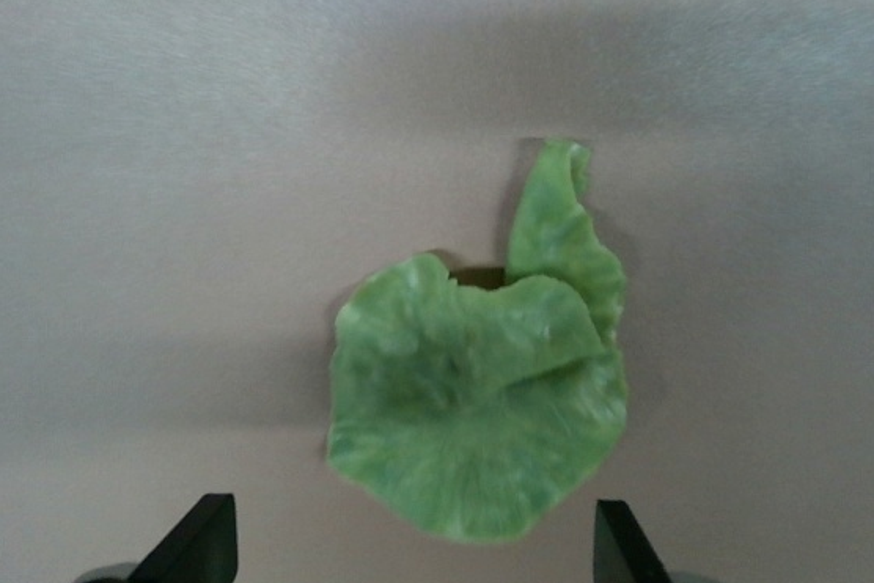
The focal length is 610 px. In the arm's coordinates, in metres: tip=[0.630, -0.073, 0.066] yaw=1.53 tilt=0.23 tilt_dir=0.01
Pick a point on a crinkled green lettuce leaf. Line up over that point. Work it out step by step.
Crinkled green lettuce leaf: pixel (478, 398)
Where the gripper would land: (423, 414)
Offset right in the image ~ 0.020 m
Offset up in the image ~ 0.008 m
Image right, in the arm's axes = (cos(yaw), sin(yaw)) = (cos(1.53), sin(1.53)) = (0.041, 0.999)
Image up, in the arm's axes = (-sin(yaw), cos(yaw)) = (-0.999, 0.041)
Move = offset right * image right + offset up * image up = 0.020 * (0.041, 0.999) + 0.008 * (-0.999, 0.041) = (-0.007, 0.020) m
New position = tip + move = (0.630, -0.073) + (-0.007, 0.020) = (0.623, -0.053) m
Distance to move = sqrt((-0.007)**2 + 0.020**2) = 0.021 m
Lined up to begin with (within 0.02 m)? 0.021 >= 0.02, so no
